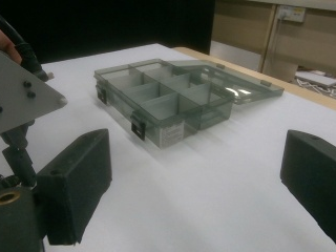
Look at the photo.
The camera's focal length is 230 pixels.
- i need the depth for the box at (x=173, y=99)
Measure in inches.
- 12.2 inches
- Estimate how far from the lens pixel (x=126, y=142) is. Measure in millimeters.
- 288 millimeters
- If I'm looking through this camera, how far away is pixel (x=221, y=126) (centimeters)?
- 31.9 centimeters
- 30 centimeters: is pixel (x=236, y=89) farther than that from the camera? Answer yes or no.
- yes
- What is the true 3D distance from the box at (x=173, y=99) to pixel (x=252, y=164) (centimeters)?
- 13.0 centimeters
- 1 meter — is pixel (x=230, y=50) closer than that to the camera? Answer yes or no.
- no
